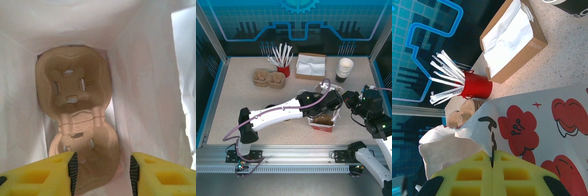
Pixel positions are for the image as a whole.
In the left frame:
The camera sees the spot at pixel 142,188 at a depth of 6.7 centimeters.
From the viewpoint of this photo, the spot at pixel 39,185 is 5.9 centimeters away.
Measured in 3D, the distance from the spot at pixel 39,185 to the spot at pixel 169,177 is 5.2 centimeters.
